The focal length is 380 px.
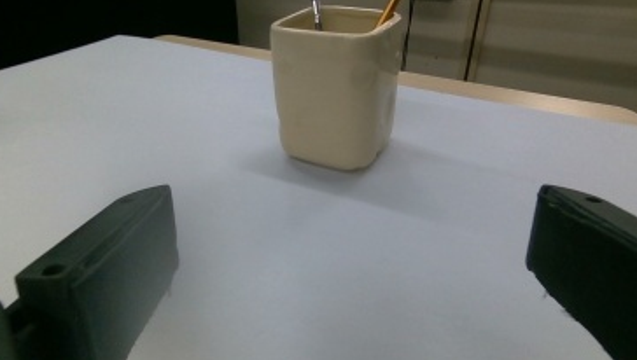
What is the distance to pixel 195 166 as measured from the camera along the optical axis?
1.067 feet

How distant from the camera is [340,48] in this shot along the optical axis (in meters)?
0.248

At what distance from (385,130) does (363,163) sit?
39 millimetres

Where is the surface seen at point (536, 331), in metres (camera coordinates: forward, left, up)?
(0.192, -0.110, -0.077)

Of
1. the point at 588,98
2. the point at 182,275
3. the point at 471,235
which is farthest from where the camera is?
the point at 588,98

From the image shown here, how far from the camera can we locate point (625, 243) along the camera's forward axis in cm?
6.8

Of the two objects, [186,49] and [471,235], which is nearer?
[471,235]

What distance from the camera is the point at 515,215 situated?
0.264 metres

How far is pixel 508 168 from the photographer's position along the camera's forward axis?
310 mm

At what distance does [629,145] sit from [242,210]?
1.118ft

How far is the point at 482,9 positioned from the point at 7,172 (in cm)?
145.6

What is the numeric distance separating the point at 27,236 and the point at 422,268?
0.264 m

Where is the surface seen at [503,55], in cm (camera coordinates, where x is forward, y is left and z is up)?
(139.3, -68.3, 46.3)

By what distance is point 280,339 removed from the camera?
0.193 meters

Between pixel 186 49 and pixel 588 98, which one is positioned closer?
pixel 186 49

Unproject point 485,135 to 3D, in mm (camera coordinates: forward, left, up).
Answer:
(355, -157, 42)

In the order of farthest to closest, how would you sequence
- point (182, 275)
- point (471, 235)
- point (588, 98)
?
1. point (588, 98)
2. point (471, 235)
3. point (182, 275)

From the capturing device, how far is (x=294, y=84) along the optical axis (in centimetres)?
27.8

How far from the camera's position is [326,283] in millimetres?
220

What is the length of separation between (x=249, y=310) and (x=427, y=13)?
4.849 feet

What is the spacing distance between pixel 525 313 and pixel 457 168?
13.7cm

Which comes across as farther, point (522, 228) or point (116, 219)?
point (522, 228)

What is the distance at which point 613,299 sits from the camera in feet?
0.232
